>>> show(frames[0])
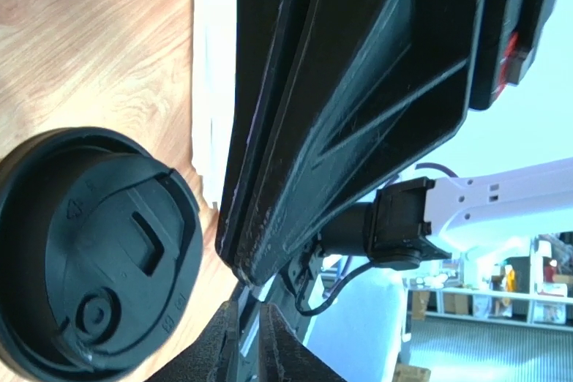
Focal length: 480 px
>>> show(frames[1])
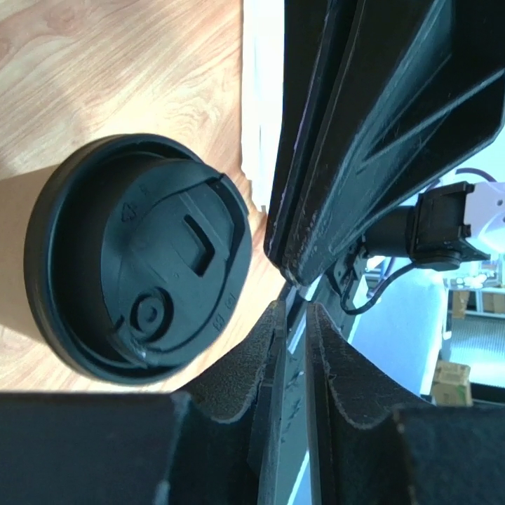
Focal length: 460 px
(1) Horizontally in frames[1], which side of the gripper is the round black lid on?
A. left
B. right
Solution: A.
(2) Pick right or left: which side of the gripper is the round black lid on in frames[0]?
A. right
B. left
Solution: B.
